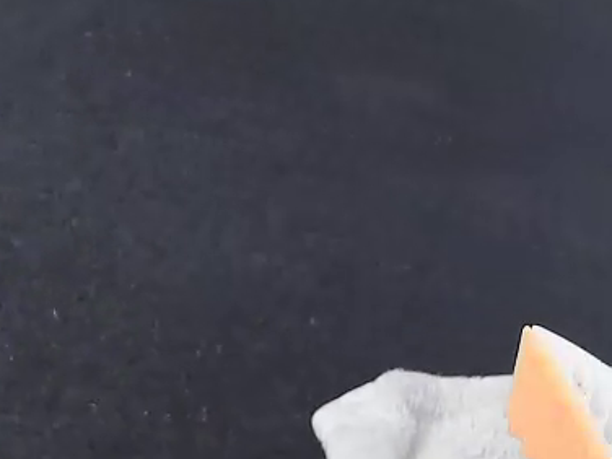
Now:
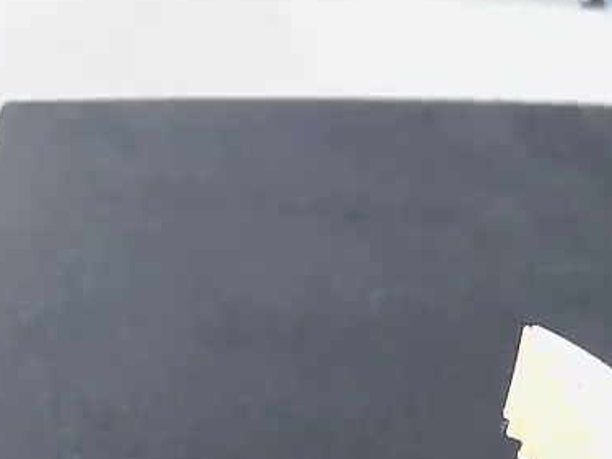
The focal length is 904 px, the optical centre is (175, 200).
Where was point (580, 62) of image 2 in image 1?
out of view
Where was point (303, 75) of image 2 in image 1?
out of view
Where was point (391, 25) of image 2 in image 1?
out of view
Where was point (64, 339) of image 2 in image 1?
out of view
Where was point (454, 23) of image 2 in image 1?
out of view
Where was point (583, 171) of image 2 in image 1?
out of view
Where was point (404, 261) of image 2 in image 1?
out of view
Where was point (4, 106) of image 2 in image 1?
out of view
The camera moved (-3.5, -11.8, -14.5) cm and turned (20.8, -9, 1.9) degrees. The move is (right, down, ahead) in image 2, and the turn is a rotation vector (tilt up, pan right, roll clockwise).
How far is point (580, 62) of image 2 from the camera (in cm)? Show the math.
Match in image 1: out of view, so can't triangulate
Depth ≈ 84.6 cm
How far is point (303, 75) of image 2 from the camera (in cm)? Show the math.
Match in image 1: out of view, so can't triangulate
Depth ≈ 82.0 cm
